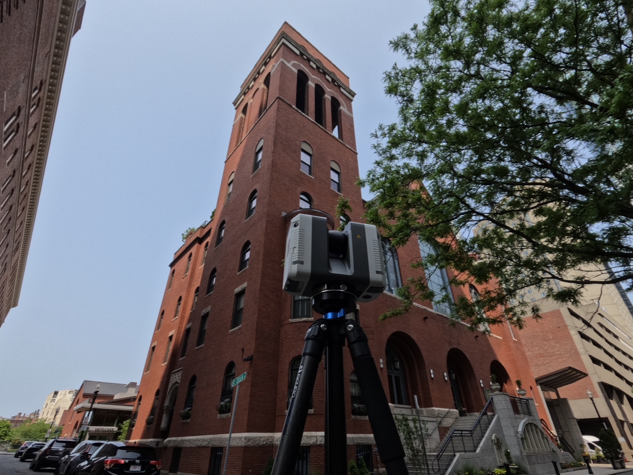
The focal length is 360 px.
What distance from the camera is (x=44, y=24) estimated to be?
15312mm

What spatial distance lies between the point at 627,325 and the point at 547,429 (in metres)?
72.7

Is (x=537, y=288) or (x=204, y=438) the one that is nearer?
(x=537, y=288)

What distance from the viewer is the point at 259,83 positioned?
26983 mm

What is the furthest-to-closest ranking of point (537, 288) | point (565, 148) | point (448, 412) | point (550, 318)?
point (550, 318) → point (448, 412) → point (537, 288) → point (565, 148)

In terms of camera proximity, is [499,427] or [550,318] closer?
[499,427]

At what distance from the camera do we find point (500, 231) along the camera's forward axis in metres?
10.4

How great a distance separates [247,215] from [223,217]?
364 centimetres

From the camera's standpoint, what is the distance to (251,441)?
1242 cm

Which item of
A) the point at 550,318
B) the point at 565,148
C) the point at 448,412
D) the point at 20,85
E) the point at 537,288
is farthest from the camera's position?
the point at 550,318

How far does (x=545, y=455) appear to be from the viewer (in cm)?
1712

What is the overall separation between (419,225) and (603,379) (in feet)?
134

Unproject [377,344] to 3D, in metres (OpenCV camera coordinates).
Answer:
(2.81, 4.90, 16.62)

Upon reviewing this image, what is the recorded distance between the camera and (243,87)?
102 feet

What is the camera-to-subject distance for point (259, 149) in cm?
2190

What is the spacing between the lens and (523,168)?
8228mm

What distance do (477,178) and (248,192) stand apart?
45.8 feet

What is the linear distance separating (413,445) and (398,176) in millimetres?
8828

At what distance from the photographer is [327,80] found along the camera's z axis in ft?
93.0

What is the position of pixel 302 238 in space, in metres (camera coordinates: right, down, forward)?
(-0.08, 0.01, 2.15)

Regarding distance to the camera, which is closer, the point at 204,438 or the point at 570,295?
the point at 570,295

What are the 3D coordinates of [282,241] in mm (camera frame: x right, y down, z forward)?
(-1587, 197, 17009)

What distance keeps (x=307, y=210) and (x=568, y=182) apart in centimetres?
1053
